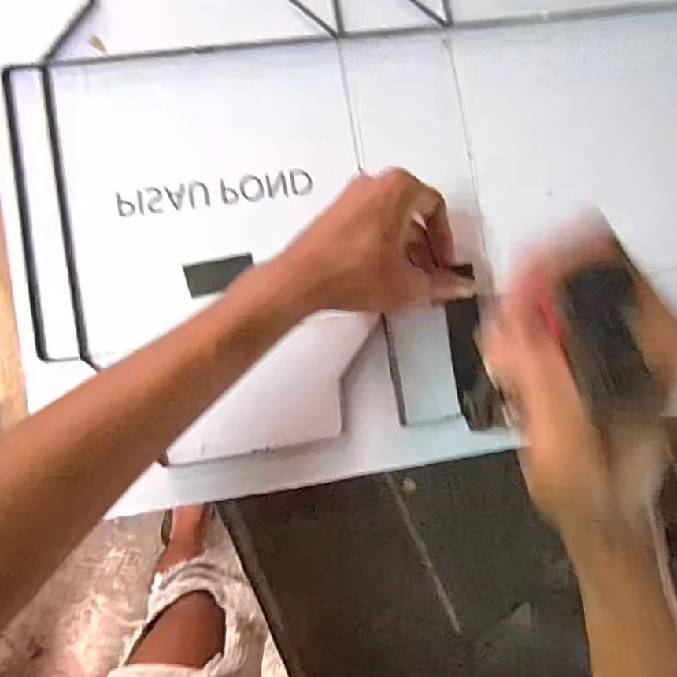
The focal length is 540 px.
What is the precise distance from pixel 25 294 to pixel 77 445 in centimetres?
19.7

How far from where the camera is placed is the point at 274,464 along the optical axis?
37.5 cm

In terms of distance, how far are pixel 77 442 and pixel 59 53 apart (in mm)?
298

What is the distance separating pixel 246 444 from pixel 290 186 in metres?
0.18

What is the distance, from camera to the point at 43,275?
378 mm

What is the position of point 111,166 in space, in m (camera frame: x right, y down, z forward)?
(-0.151, -0.116, 0.386)

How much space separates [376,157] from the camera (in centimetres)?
39.4

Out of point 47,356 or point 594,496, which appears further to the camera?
point 47,356

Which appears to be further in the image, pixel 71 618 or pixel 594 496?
pixel 71 618

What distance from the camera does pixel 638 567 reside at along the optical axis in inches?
7.98

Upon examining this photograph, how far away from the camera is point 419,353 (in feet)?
1.23

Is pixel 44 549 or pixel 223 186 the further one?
pixel 223 186

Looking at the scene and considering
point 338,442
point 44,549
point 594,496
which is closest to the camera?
point 594,496

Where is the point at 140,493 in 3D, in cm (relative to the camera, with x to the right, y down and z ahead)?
(-12.5, 10.0, 36.1)

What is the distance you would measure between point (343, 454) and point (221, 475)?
8.3cm

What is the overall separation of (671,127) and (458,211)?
0.19 meters

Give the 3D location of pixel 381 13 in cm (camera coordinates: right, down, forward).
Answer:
(3.3, -23.5, 39.6)

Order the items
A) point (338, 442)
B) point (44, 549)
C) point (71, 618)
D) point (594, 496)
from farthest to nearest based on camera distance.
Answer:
point (71, 618) → point (338, 442) → point (44, 549) → point (594, 496)

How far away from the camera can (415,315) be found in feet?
1.22

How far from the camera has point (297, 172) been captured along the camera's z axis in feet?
1.28

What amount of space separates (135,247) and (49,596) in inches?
39.78

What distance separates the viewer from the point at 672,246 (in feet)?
1.32

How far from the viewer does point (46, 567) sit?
24.3cm
